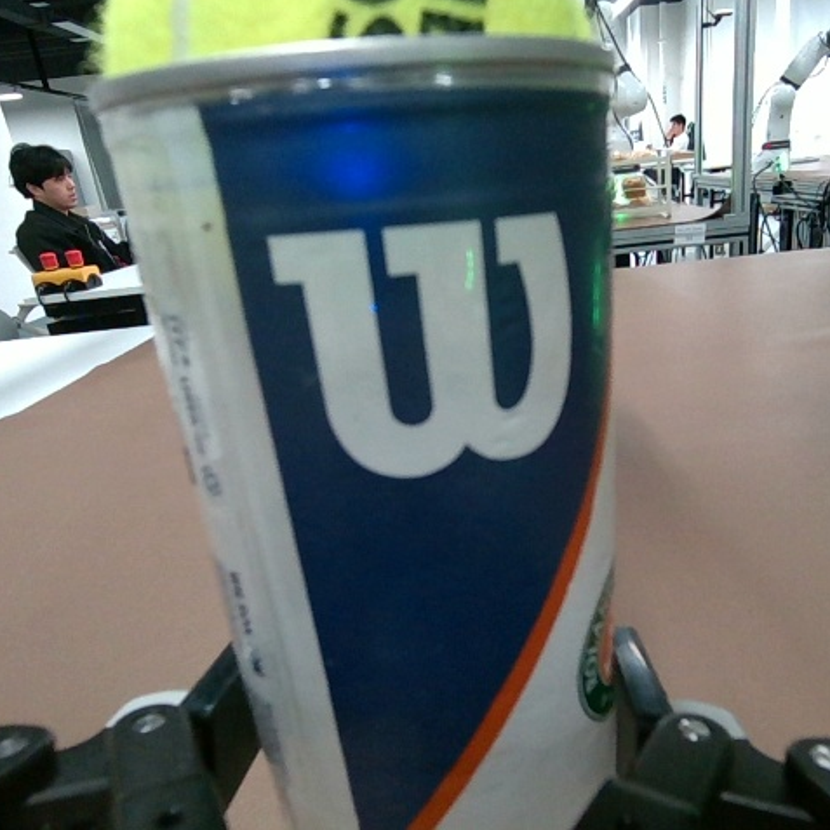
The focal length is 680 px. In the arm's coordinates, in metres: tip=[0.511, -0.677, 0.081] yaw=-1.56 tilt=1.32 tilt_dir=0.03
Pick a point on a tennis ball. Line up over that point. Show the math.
Tennis ball: at (152, 30)
Where the gripper would land: below the image
Offset right in the image ≈ -0.012 m
Offset up in the image ≈ -0.052 m (measured in the arm's xy plane; from this camera angle, the point appears above the landing spot)
Image right, in the arm's axes = (cos(yaw), sin(yaw)) = (cos(-1.56), sin(-1.56)) = (0.011, -1.000)
Image up, in the arm's axes = (-sin(yaw), cos(yaw)) = (1.000, 0.011)
Move = offset right × image right + offset up × image up = -0.012 × (0.011, -1.000) + (-0.052) × (1.000, 0.011) = (-0.052, 0.011) m
New position = tip + move = (0.511, -0.677) + (-0.052, 0.011) = (0.459, -0.666) m
Length of the move = √((-0.052)² + 0.011²) = 0.053 m
Lined up already (within 0.02 m)? 0.053 ≥ 0.02, so no
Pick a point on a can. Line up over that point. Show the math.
Can: at (368, 220)
Where the gripper would land: below the image
Offset right in the image ≈ 0.009 m
Offset up in the image ≈ -0.057 m (measured in the arm's xy plane; from this camera angle, the point appears above the landing spot)
Image right, in the arm's axes = (cos(yaw), sin(yaw)) = (cos(-1.56), sin(-1.56)) = (0.011, -1.000)
Image up, in the arm's axes = (-sin(yaw), cos(yaw)) = (1.000, 0.011)
Move = offset right × image right + offset up × image up = 0.009 × (0.011, -1.000) + (-0.057) × (1.000, 0.011) = (-0.057, -0.010) m
New position = tip + move = (0.511, -0.677) + (-0.057, -0.010) = (0.454, -0.687) m
Length of the move = √((-0.057)² + (-0.010)²) = 0.058 m
Lined up already (within 0.02 m)? 0.058 ≥ 0.02, so no
